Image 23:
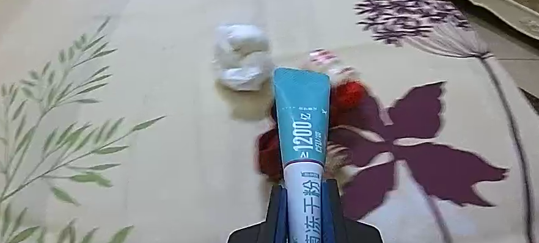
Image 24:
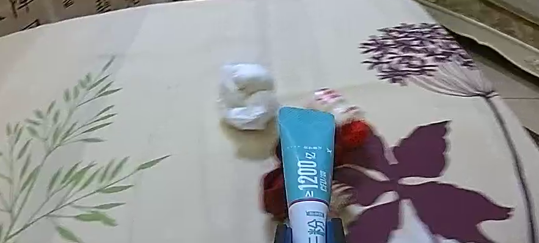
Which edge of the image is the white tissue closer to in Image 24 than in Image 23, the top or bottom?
bottom
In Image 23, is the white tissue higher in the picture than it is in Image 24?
yes
